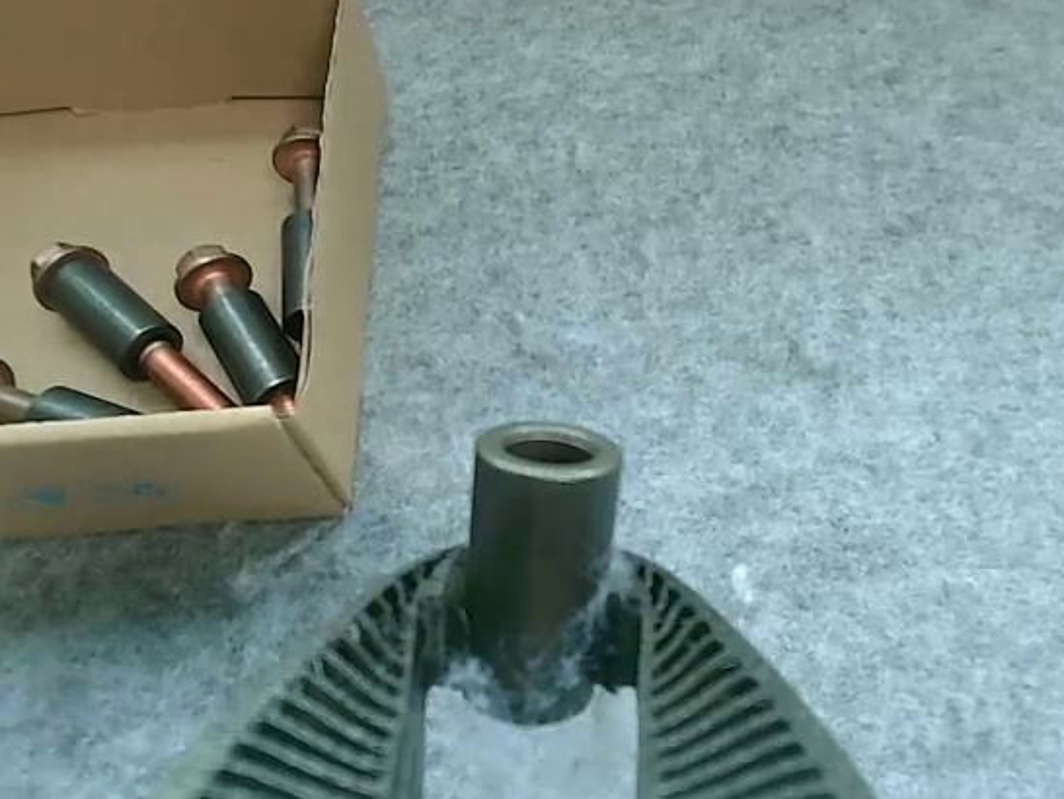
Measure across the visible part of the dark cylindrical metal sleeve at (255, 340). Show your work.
Physical span ~ 1.6 cm
Opposite edges: (221, 360), (277, 329)
Span in pixels = sqrt((277 - 221)**2 + (360 - 329)**2) = 64 px
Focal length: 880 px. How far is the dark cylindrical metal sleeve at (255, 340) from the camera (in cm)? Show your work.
Distance = focal length * physical span / span in pixels = 880 * 1.6 / 64 = 22.0 cm
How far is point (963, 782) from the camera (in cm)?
18.5
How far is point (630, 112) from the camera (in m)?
0.281
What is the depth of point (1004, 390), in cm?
22.8
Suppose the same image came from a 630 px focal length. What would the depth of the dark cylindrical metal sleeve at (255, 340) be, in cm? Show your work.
Distance = focal length * physical span / span in pixels = 630 * 1.6 / 64 = 15.8 cm
